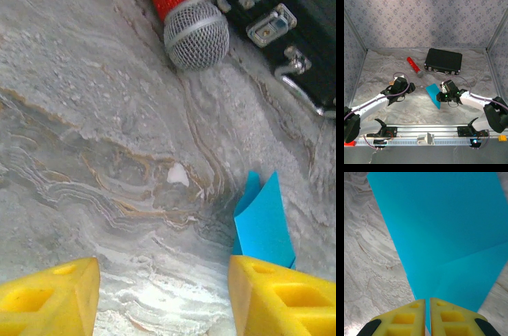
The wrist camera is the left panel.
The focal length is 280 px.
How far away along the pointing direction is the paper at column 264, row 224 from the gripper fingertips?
~12.9 centimetres
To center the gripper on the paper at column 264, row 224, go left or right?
right
